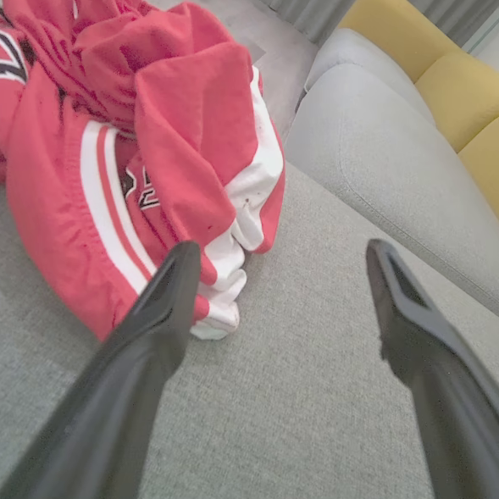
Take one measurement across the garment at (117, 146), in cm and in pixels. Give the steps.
Real span: about 14.1 cm
Edge pixels: (15, 222), (247, 51)
Apparent span = sqrt((247 - 15)^2 + (222 - 51)^2) = 288 px
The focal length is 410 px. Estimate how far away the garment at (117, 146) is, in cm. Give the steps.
Distance = focal length * real span / apparent span = 410 * 14.1 / 288 = 20.1 cm
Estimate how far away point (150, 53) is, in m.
0.205
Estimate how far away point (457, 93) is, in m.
2.003
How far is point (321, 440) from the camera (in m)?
0.211
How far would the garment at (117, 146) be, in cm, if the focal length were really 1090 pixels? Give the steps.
Distance = focal length * real span / apparent span = 1090 * 14.1 / 288 = 53.4 cm
